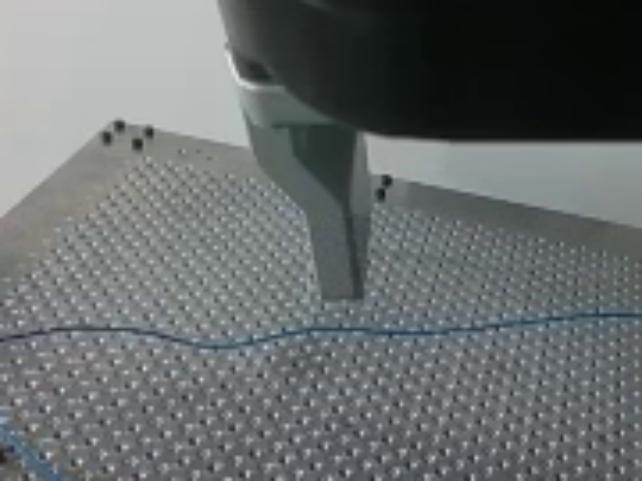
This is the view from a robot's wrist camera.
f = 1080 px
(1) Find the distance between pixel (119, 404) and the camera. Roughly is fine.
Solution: Around 75 cm
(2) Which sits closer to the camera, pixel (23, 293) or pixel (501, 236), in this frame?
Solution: Pixel (23, 293)
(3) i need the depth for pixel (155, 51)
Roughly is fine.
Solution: Around 158 cm
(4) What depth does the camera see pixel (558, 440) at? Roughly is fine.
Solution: Around 75 cm
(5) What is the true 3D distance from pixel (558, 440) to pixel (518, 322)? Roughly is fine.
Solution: Around 14 cm
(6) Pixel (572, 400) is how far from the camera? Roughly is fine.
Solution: Around 79 cm
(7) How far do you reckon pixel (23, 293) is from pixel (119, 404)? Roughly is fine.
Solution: Around 15 cm
